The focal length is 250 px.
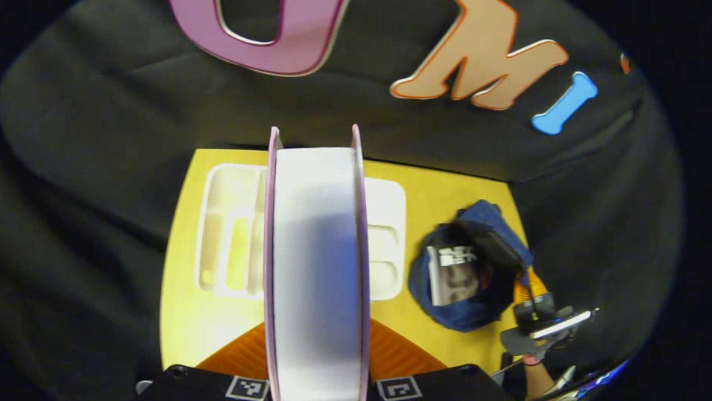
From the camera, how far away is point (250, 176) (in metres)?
0.41

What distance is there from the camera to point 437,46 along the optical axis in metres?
0.28

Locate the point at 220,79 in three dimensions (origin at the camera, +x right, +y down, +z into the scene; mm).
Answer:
(-215, -238, 316)

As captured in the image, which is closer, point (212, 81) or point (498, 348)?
point (212, 81)

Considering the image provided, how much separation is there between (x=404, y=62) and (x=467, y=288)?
0.58 metres

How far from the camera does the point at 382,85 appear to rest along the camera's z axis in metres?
0.38

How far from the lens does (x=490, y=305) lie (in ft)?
1.75

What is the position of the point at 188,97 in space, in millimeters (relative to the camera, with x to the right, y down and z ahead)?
(-294, -225, 331)

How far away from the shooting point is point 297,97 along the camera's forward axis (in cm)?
39.5

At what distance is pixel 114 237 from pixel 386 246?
0.74 metres

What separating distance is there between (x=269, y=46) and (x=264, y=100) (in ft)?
0.47

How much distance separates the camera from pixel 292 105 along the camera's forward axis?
16.36 inches

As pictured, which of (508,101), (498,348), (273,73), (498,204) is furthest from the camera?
(498,204)

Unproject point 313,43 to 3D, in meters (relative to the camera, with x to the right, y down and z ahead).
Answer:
(-0.045, -0.235, 0.255)

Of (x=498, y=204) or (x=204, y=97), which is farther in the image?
(x=498, y=204)

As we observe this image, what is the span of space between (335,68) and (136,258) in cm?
78.9

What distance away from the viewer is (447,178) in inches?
31.48

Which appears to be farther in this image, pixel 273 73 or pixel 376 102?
pixel 376 102

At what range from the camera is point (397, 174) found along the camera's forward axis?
72.6 centimetres

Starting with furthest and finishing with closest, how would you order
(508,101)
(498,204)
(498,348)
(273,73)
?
(498,204) → (498,348) → (508,101) → (273,73)

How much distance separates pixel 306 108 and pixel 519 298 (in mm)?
594

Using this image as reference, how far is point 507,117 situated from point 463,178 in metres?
0.38

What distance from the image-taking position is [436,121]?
498 mm
